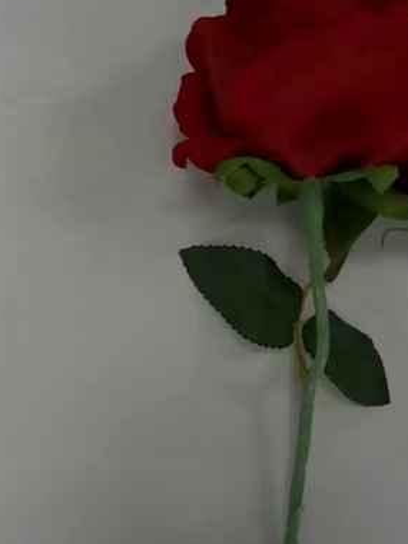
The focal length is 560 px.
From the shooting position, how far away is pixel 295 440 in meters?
0.25

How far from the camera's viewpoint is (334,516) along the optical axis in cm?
25.8

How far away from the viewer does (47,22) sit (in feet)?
0.65

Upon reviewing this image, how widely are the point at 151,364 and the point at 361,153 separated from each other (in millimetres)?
112

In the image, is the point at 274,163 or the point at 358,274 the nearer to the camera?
the point at 274,163

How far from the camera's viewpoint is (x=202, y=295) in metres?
0.23

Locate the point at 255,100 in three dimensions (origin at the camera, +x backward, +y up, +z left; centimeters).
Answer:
(-16.0, 4.8, -1.4)

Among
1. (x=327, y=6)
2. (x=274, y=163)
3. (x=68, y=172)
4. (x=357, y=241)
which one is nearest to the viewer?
(x=327, y=6)

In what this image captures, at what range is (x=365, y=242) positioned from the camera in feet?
0.81

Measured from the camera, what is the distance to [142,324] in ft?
0.72

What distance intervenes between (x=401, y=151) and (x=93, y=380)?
0.14 meters

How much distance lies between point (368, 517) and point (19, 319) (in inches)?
7.25

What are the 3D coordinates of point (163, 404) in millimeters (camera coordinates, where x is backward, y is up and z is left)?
(-227, -54, 16)

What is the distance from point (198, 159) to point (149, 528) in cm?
15.3

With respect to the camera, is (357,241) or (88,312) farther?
(357,241)

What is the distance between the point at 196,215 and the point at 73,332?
66 millimetres

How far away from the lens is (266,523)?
0.25 m

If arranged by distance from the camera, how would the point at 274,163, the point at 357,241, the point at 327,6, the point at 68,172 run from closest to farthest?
the point at 327,6 < the point at 274,163 < the point at 68,172 < the point at 357,241

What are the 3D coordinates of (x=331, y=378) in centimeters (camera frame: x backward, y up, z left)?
(-24.1, -4.5, -5.4)

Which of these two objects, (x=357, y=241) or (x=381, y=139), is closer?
(x=381, y=139)

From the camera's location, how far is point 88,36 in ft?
0.67

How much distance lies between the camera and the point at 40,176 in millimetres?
204
